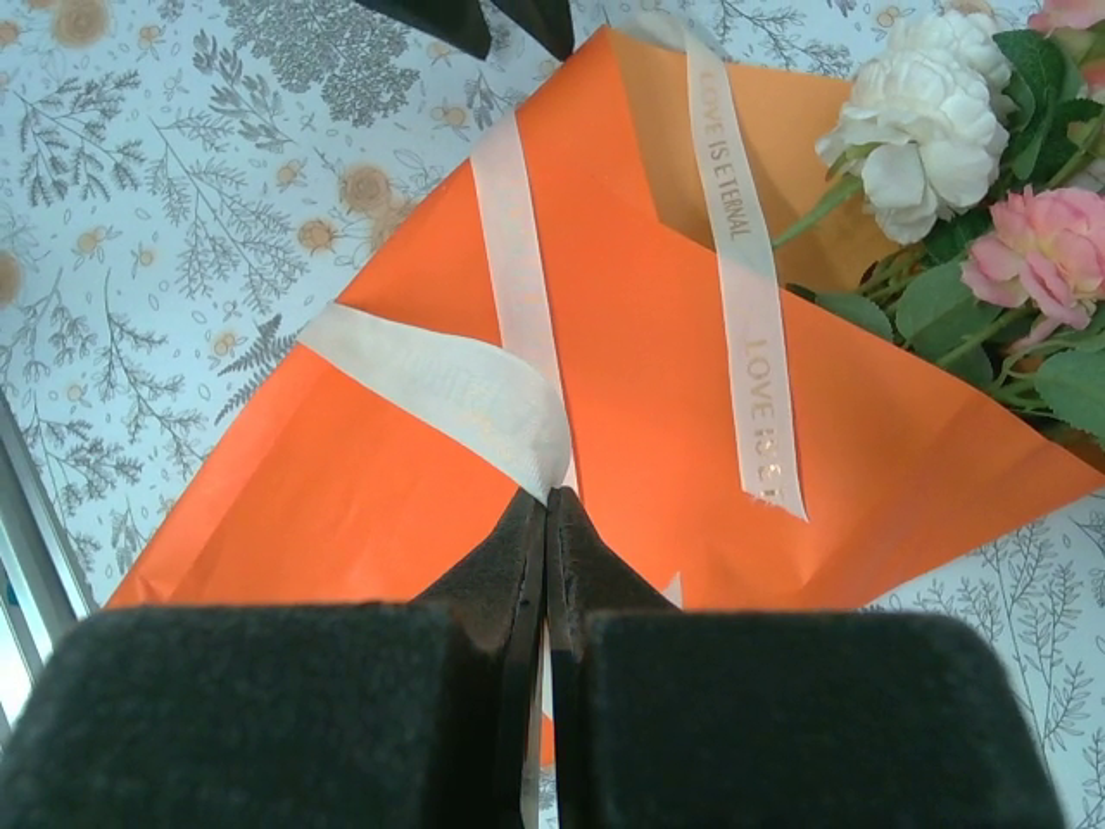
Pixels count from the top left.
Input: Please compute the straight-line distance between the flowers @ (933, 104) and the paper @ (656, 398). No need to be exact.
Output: About 7 inches.
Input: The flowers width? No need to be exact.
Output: About 3 inches.
